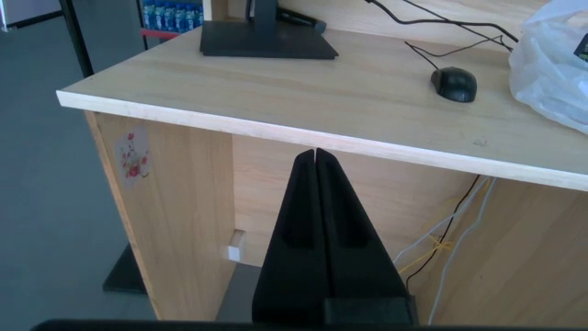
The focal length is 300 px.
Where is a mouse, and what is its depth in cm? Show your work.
Position in the image: (454, 82)
Edges: (449, 100), (457, 68)
Size in pixels = √((457 − 449)² + (100 − 68)²) = 33 px
Real size ≈ 4.8 cm
Depth = focal length × real size ÷ size in pixels = 300 × 4.8 ÷ 33 = 43.6 cm
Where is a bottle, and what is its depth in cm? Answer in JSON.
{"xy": [158, 18], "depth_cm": 160.1}
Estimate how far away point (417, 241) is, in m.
1.025
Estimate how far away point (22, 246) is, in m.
1.276
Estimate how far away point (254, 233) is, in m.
1.119
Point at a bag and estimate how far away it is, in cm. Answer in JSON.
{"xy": [548, 70], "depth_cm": 37.8}
